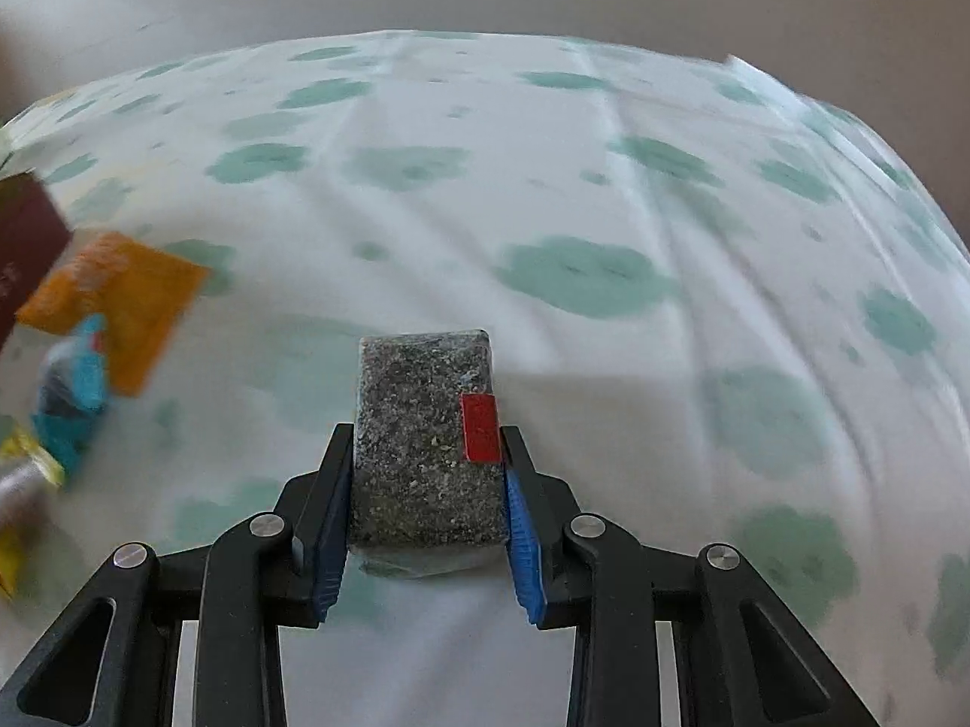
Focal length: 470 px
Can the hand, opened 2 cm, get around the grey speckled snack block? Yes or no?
no
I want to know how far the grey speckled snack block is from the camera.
10.4 cm
